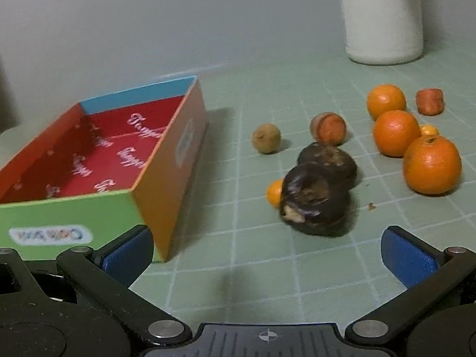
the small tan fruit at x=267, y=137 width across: 3 centimeters
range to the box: 34 centimeters
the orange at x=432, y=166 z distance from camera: 21 centimeters
